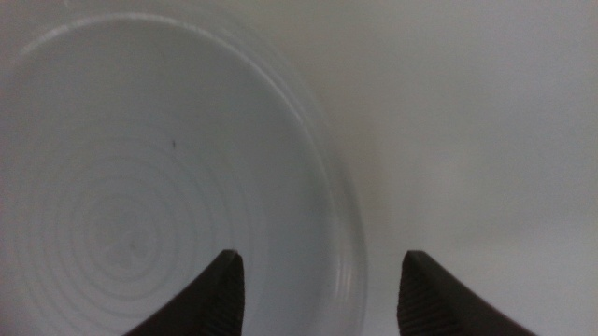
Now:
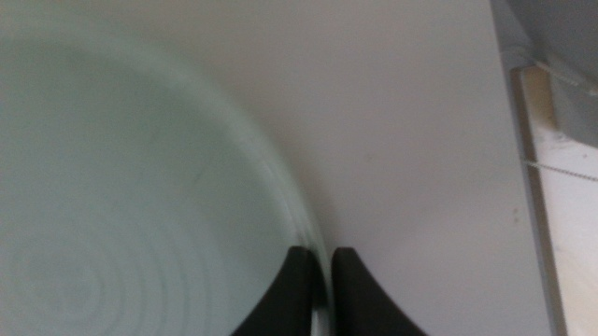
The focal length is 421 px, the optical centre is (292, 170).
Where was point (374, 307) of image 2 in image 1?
on the gripper
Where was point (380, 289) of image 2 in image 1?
on the gripper
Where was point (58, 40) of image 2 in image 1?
out of view
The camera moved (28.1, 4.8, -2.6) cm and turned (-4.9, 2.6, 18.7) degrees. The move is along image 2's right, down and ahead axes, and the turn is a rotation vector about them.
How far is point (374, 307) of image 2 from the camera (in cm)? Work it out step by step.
Match in image 1: it moves with the camera, so can't triangulate
Depth by eye ≈ 8.4 cm
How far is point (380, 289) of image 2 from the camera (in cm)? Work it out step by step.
Match in image 1: it moves with the camera, so can't triangulate
Depth by eye ≈ 9.2 cm
